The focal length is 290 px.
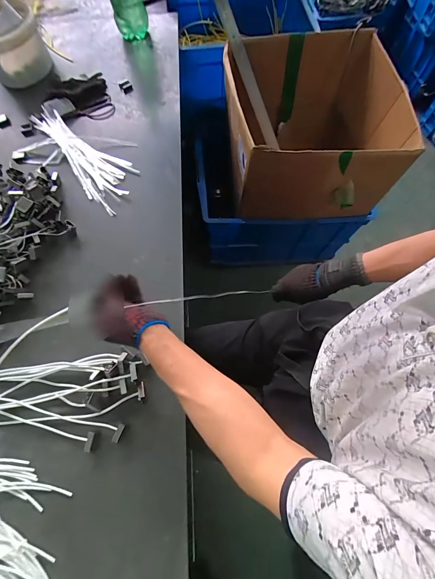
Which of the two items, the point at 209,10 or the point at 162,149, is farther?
the point at 209,10

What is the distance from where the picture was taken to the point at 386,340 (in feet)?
1.01

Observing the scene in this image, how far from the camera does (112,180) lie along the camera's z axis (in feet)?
2.36

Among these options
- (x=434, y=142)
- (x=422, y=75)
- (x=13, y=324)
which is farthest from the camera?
(x=434, y=142)

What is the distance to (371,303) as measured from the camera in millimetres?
392

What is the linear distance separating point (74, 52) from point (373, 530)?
45.76 inches

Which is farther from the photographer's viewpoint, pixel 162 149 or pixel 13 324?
pixel 162 149

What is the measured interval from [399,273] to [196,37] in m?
1.08

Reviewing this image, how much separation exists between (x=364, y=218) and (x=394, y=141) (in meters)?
0.25

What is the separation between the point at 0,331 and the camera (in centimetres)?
59.3

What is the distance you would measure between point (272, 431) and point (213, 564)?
1.11 m

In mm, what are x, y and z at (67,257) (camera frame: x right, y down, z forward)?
(-342, -73, 653)

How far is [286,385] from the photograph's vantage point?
504mm

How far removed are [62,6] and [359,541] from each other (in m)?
1.32

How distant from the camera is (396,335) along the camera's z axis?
0.30m

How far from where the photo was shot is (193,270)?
1.42 meters

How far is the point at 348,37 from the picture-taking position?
788 millimetres

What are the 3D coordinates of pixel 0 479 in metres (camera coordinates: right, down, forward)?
(-0.385, 0.337, 0.510)

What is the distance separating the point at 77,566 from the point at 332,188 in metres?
1.02

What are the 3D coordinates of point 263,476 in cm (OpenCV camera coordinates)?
(5.1, 20.7, 32.0)

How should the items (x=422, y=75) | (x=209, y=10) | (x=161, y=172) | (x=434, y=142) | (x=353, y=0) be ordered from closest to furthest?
(x=161, y=172) < (x=209, y=10) < (x=353, y=0) < (x=422, y=75) < (x=434, y=142)

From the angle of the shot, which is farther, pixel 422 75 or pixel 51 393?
pixel 422 75

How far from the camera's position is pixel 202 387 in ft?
1.28
